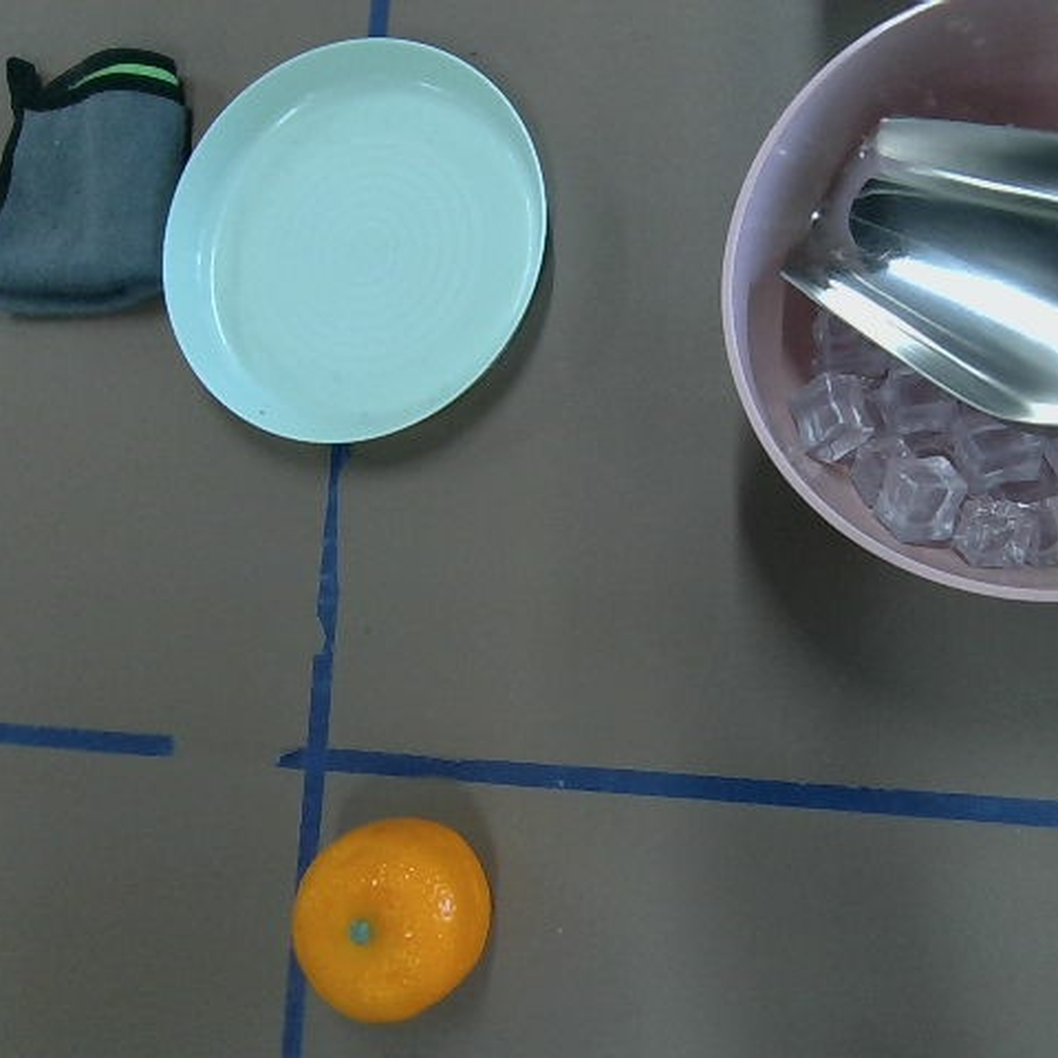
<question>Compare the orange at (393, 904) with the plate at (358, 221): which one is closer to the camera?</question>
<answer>the orange</answer>
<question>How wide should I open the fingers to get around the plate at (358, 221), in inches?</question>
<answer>7.4 inches</answer>
